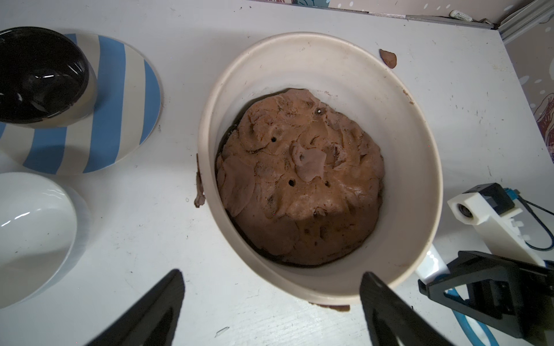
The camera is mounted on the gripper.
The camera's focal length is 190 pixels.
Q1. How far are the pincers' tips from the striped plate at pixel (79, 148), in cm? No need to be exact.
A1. Roughly 32 centimeters.

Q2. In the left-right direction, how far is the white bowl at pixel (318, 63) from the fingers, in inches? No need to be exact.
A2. Right: 2 inches.

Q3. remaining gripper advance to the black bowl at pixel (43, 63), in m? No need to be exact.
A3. Roughly 0.21 meters.

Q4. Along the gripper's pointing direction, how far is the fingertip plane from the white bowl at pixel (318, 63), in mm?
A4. Roughly 159 millimeters.

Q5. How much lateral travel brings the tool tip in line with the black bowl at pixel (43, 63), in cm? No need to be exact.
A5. Left: 29 centimeters.

